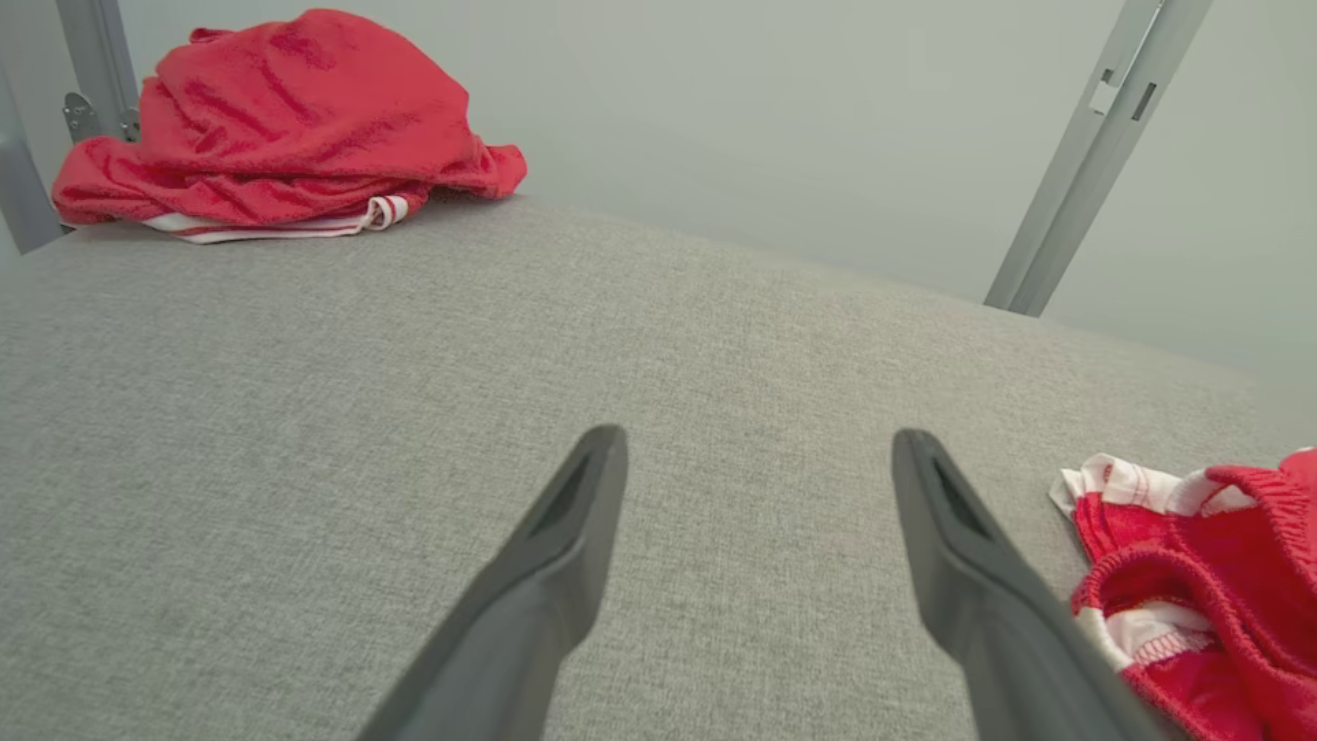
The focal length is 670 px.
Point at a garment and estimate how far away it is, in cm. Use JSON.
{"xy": [310, 134], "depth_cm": 31.7}
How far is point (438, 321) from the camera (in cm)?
28.9
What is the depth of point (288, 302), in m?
0.282
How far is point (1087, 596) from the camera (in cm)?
21.2
